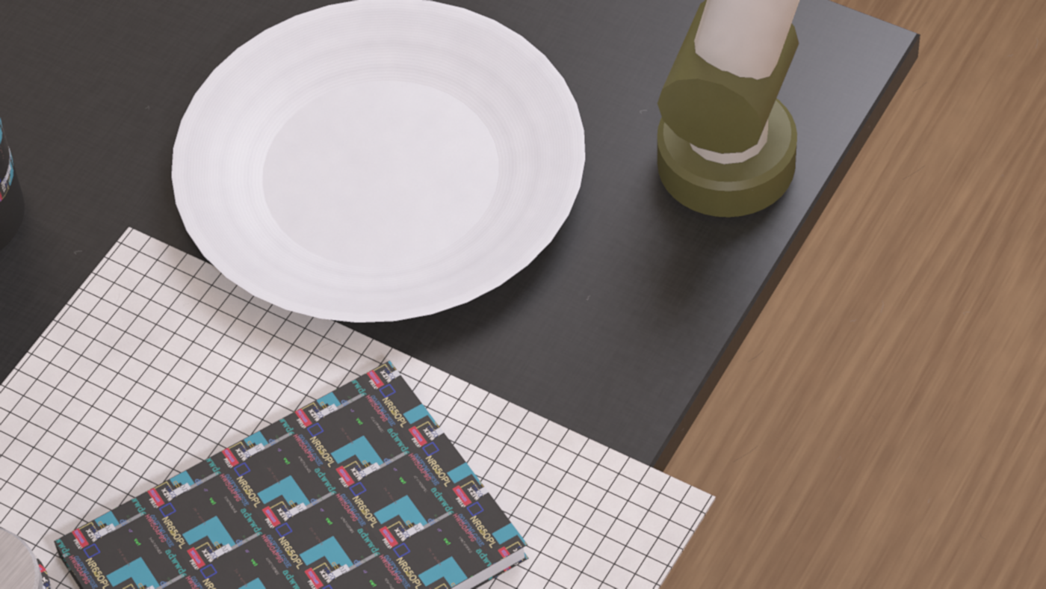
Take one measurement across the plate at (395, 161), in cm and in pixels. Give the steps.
Actual size ≈ 26.6 cm
Endpoints: (172, 161), (584, 161)
Size in pixels = 584 − 172 = 412 px
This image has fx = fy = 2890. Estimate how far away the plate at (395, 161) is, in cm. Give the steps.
Distance from the camera = focal length × actual size / size in pixels = 2890 × 26.6 / 412 = 186.6 cm
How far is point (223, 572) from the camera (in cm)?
168.5
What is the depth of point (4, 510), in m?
1.74
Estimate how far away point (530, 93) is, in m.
1.89
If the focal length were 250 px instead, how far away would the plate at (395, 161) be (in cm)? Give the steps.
Distance from the camera = focal length × actual size / size in pixels = 250 × 26.6 / 412 = 16.1 cm
